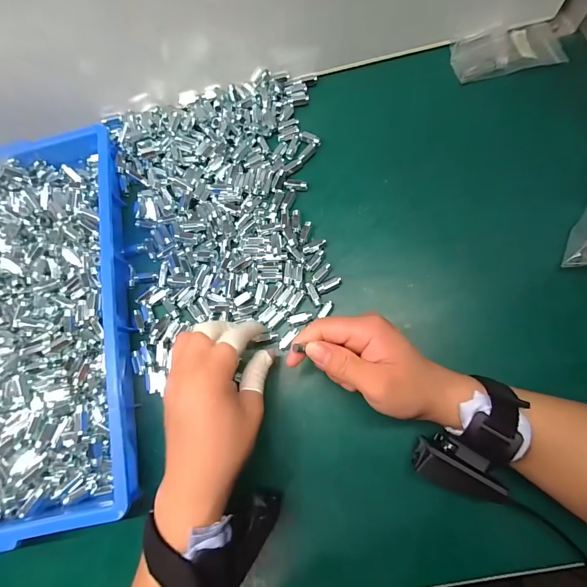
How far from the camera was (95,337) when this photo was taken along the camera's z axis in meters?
0.328

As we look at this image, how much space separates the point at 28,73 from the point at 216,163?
51.96 inches

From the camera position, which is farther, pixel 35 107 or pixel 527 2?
pixel 35 107

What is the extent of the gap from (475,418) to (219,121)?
1.377 ft

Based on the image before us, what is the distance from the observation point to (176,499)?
230 mm

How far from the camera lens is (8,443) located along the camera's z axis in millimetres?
306

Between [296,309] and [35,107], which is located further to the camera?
[35,107]

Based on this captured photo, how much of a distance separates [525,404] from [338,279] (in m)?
0.190

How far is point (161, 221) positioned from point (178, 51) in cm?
22.7

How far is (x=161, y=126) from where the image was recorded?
1.342 ft

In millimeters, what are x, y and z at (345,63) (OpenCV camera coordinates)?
(70, -305, 422)

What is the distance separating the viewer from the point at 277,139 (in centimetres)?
39.9

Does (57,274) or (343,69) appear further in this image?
(343,69)

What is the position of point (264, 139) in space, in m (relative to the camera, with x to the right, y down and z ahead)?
(-0.036, -0.194, 0.400)

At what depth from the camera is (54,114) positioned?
1330mm

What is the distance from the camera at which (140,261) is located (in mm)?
376

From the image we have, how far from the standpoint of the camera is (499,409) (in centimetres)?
24.0

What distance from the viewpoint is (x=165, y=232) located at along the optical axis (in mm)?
379

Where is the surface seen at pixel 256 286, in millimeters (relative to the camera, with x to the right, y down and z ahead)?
(-42, -7, 353)

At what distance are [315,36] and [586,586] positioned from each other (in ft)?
2.169

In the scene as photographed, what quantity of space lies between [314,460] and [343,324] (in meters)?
0.157

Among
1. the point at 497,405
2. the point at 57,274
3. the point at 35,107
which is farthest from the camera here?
the point at 35,107

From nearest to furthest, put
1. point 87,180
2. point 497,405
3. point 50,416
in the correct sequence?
point 497,405
point 50,416
point 87,180
